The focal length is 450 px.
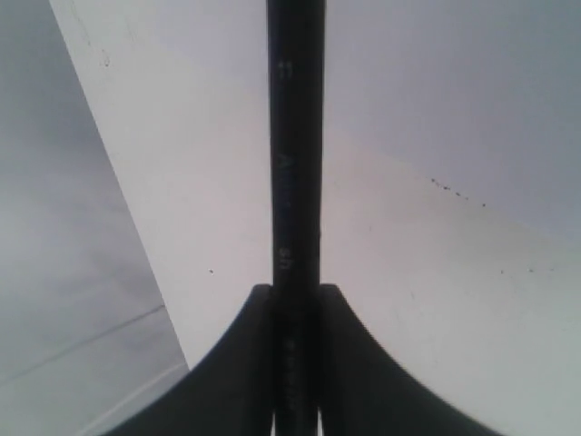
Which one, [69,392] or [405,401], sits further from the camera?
[69,392]

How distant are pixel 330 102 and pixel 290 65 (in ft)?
0.298

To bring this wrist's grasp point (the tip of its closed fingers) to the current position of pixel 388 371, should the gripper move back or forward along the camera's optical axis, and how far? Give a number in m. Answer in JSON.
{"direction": "back", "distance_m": 0.043}

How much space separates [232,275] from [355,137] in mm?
115

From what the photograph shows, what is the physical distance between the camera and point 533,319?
0.470ft

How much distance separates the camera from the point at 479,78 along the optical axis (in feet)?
0.454

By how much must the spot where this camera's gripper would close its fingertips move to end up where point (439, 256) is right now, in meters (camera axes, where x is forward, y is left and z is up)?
(0.040, -0.052, 0.011)

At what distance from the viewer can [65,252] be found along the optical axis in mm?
327

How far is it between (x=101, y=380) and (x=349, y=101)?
0.882 feet

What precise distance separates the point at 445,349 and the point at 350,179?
73 mm

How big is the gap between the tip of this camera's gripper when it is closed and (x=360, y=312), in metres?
0.079

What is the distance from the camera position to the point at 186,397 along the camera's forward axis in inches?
2.72

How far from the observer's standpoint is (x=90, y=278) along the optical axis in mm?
331

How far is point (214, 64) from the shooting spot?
0.712 feet

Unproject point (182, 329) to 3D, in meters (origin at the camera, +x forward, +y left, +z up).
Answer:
(0.305, 0.073, -0.089)

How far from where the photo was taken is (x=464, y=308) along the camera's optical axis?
15.8 cm

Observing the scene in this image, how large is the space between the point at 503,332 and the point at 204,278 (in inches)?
6.65

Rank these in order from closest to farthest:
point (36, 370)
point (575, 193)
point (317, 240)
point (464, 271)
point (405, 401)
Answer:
point (405, 401) < point (317, 240) < point (575, 193) < point (464, 271) < point (36, 370)

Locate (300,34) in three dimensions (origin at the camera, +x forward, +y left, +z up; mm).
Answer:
(86, -2, 31)

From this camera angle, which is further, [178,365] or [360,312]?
[178,365]

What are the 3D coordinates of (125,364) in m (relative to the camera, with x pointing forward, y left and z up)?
(0.328, 0.119, -0.121)

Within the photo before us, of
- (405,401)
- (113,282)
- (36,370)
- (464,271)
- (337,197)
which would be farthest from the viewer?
(113,282)

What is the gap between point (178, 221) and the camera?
0.897ft

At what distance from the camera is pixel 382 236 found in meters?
0.174

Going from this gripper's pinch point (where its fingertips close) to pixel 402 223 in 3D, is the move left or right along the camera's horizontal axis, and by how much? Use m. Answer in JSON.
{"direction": "right", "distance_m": 0.041}

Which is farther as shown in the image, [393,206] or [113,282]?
[113,282]

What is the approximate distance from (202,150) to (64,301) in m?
0.170
